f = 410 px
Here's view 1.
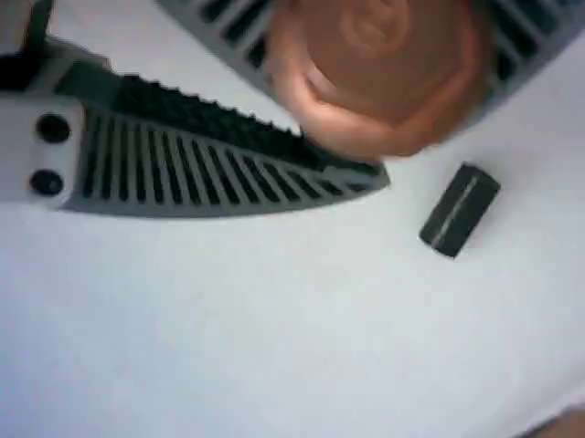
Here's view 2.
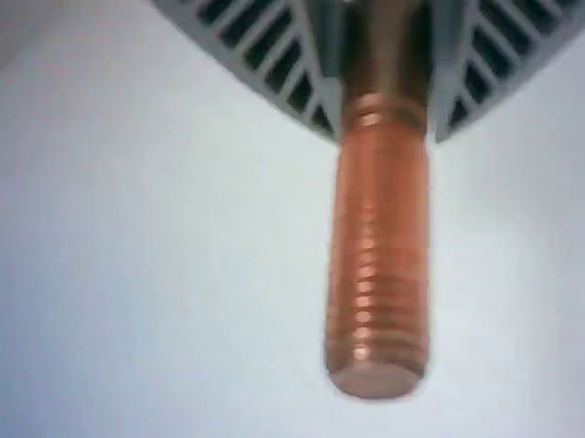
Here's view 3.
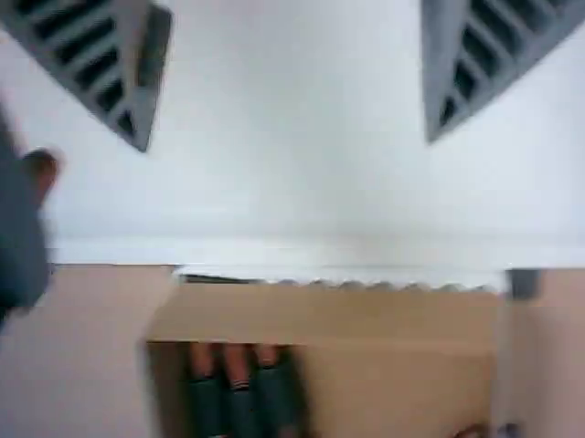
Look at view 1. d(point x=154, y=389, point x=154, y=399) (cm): 0.6
